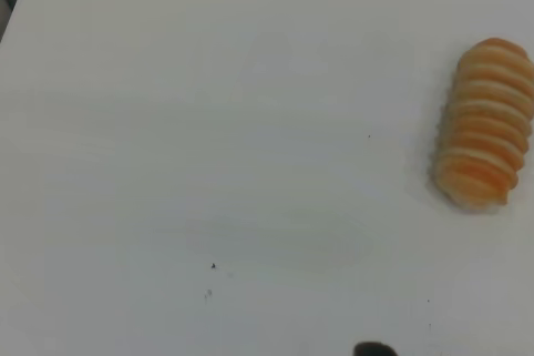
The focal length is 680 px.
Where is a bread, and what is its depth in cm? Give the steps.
Pixel: (486, 128)
Edges: (444, 115), (529, 134)
Apparent size = √((529 − 444)² + (134 − 115)²) = 87 px
Actual size ≈ 6.3 cm
Distance from the camera = focal length × actual size ÷ apparent size = 680 × 6.3 ÷ 87 = 49.2 cm
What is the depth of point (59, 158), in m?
0.53
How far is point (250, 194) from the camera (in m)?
0.52
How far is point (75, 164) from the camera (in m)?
0.53
